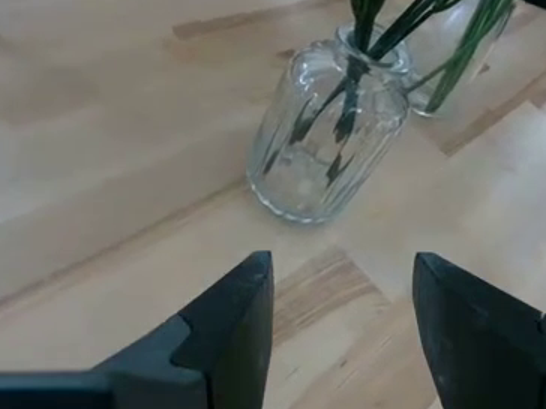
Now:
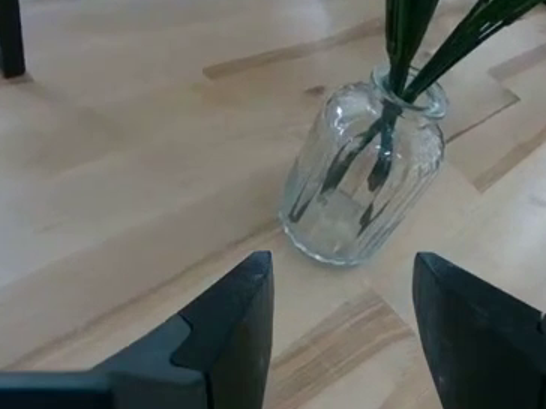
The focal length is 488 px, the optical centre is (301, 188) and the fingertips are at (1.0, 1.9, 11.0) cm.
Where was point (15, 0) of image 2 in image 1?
out of view
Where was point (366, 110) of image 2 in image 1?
[331, 66]
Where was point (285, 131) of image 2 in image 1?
[255, 91]
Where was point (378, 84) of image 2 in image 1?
[343, 40]
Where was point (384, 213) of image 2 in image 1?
[348, 169]
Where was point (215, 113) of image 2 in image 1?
[184, 71]
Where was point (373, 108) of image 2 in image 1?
[338, 65]
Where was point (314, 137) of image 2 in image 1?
[280, 92]
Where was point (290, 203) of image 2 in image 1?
[257, 160]
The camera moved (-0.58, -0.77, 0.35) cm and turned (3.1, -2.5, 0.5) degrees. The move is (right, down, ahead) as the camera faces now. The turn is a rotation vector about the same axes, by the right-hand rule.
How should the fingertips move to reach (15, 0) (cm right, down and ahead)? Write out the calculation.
Match in image 1: out of view, so can't triangulate
Estimated depth ≈ 23.1 cm
Right of the camera ≈ -13.7 cm
Down from the camera ≈ -9.0 cm
Offset = (right, down, depth) - fingertips = (-13.7, -9.0, 23.1) - (1.0, 1.9, 11.0) = (-14.7, -10.9, 12.1) cm
If I closed now, would that point be between the fingertips? no
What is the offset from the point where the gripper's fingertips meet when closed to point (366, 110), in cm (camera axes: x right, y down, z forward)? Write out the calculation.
Match in image 1: (331, 66)
Lens distortion: small
With the camera's turn undone = (331, 66) rotated by (-3.1, 2.5, -0.5) degrees = (351, 93)
Disparity in y = 93 - 110 = -17 px
Pixels from centre = 93 - 188 = -95 px
Depth = (focal length * move down - pixels from centre * move ahead) / disparity = (488 * (-0.77) - (-95) * 0.35) / (-17) = (-375.76 - (-33.25)) / (-17) = -342.51 / (-17) = 20.1 cm
Right of the camera = (x - centre x) * depth / focal length = (366 - 301) * 20.1 / 488 = 2.7 cm
Down from the camera = (y - centre y) * depth / focal length = (110 - 188) * 20.1 / 488 = -3.2 cm
Offset = (right, down, depth) - fingertips = (2.7, -3.2, 20.1) - (1.0, 1.9, 11.0) = (1.7, -5.1, 9.1) cm
If I closed now, would that point be between the fingertips? no
